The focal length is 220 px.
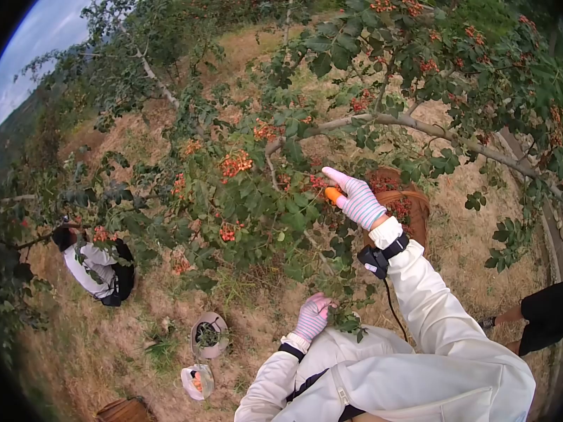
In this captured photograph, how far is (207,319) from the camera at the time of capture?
1.318 meters

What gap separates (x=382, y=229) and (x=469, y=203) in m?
0.338

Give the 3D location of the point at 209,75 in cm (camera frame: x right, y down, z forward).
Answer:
(-148.6, -269.3, 352.2)

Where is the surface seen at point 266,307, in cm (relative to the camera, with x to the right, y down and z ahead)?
(-11.2, 67.1, 139.9)

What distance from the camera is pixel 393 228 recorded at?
0.347 meters

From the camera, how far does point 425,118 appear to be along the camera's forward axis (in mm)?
2360

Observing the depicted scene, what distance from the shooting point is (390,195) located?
0.665 metres

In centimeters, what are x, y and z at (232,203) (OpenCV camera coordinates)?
(-8.8, -1.3, 38.1)

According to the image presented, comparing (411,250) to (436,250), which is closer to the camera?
(411,250)

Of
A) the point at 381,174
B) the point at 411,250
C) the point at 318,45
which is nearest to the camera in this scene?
the point at 318,45

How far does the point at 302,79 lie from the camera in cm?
296.9

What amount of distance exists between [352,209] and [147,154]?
315.7 cm

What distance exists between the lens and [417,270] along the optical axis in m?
0.318

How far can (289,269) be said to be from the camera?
1.405 ft

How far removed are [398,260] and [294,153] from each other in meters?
0.299

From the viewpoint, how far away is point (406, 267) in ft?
1.063

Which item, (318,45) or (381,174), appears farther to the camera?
(381,174)

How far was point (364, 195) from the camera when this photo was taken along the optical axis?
0.381m

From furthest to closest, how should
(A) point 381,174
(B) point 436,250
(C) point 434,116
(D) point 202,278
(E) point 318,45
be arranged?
(C) point 434,116 > (B) point 436,250 > (A) point 381,174 > (D) point 202,278 > (E) point 318,45

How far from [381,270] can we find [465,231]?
1.924 metres

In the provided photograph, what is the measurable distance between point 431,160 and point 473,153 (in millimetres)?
241

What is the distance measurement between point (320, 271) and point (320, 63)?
39.0cm

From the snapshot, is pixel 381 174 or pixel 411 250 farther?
pixel 381 174
